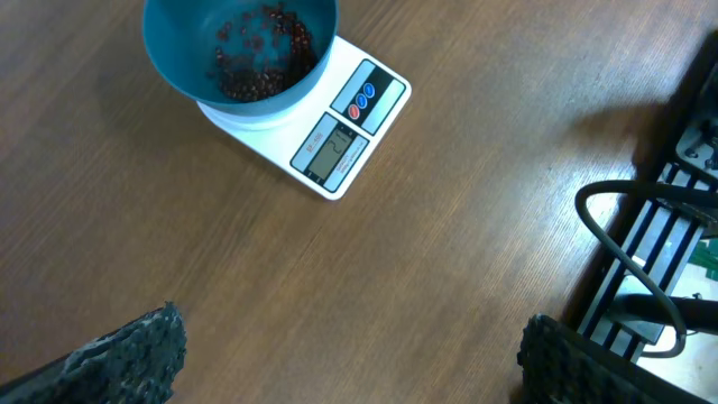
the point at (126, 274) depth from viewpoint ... 37.3 cm.
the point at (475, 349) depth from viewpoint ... 35.9 cm.
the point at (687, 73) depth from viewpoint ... 41.0 cm.
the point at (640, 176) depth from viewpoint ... 38.9 cm.
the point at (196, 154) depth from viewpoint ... 39.6 cm.
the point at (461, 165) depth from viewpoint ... 39.2 cm.
